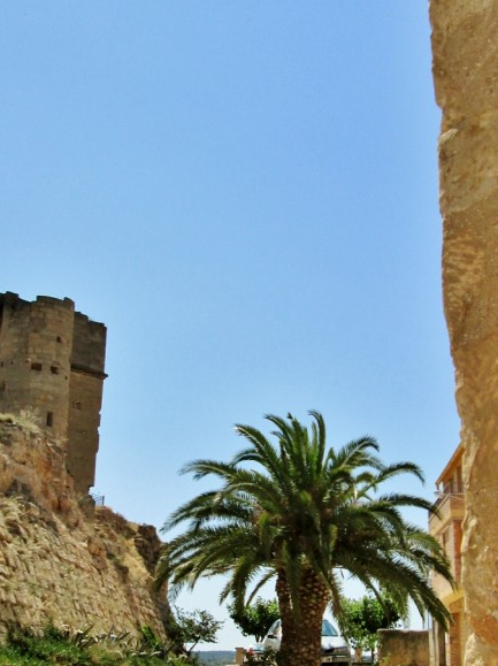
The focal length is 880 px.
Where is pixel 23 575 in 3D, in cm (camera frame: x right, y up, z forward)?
(-423, -456, 1632)

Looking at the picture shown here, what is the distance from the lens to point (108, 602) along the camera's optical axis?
21.8 meters

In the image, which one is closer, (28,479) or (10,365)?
(28,479)

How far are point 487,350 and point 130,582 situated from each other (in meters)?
24.7

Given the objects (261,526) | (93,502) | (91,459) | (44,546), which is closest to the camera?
(261,526)

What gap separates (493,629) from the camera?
6.04 ft

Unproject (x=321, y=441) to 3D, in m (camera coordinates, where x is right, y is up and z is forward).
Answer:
(1.19, -1.78, 14.40)

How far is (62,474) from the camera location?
73.7 ft

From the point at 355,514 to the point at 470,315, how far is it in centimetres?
1189

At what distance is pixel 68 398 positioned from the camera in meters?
31.0

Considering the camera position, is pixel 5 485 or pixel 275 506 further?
pixel 5 485

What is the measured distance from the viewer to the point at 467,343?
81.8 inches

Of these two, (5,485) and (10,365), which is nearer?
(5,485)

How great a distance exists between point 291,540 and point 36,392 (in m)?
17.4

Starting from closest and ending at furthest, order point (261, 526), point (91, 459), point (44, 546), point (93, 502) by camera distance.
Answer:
1. point (261, 526)
2. point (44, 546)
3. point (93, 502)
4. point (91, 459)

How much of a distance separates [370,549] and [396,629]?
10.8 feet

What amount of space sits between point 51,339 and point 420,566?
18877mm

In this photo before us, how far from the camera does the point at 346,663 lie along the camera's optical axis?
1983cm

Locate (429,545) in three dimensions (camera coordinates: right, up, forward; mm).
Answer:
(2927, -3449, 13988)

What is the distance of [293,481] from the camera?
13981 mm

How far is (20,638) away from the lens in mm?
14342

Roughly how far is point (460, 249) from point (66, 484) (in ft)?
70.1

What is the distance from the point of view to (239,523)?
47.0ft
